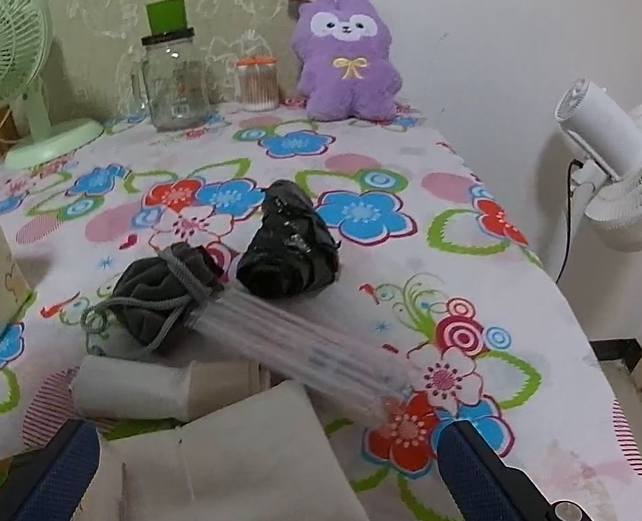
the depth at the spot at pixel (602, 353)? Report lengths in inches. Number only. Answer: 42.3
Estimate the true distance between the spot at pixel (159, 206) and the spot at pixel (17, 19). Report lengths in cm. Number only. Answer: 34.8
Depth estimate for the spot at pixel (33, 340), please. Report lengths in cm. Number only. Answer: 20.3
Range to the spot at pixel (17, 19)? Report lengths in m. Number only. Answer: 0.343
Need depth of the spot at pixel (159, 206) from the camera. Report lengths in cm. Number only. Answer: 33.1
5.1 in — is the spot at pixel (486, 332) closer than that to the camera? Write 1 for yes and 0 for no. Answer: 0
